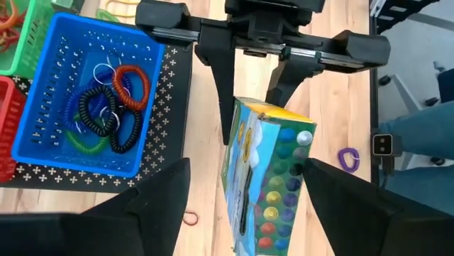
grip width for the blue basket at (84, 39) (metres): 0.113
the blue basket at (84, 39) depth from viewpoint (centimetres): 26.0
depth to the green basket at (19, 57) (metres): 0.221
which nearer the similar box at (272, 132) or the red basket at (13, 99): similar box
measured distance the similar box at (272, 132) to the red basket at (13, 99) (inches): 10.2
